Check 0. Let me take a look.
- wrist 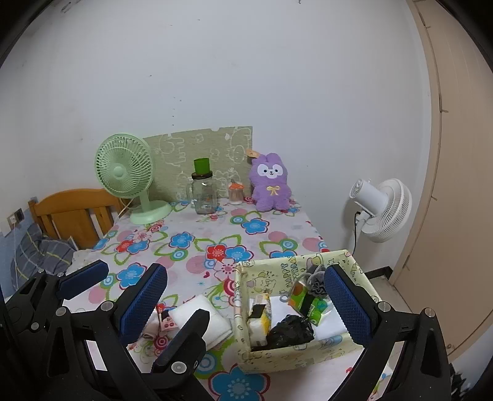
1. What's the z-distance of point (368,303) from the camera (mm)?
Roughly 67 millimetres from the viewpoint.
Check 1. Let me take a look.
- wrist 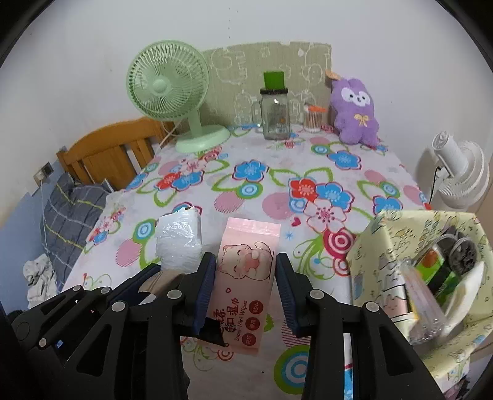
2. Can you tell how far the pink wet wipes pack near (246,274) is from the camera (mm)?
I'd say 116 millimetres.
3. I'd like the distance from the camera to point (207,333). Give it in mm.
It's roughly 101 millimetres from the lens.
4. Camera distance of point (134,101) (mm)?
The depth is 378 millimetres.
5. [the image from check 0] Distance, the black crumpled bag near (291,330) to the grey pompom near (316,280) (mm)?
Looks like 81 millimetres.
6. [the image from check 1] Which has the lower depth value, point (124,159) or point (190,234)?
Looks like point (190,234).
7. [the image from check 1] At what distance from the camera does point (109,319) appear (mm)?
About 53 millimetres.
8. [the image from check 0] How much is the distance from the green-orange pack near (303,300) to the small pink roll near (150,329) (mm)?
It's about 266 millimetres.
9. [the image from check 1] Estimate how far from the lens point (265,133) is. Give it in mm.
482 millimetres from the camera.
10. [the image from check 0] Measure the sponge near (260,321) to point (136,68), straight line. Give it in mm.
Somewhere around 906 millimetres.
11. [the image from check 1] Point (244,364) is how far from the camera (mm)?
It's 151 millimetres away.
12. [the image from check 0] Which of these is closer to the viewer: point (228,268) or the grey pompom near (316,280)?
It's the grey pompom near (316,280).
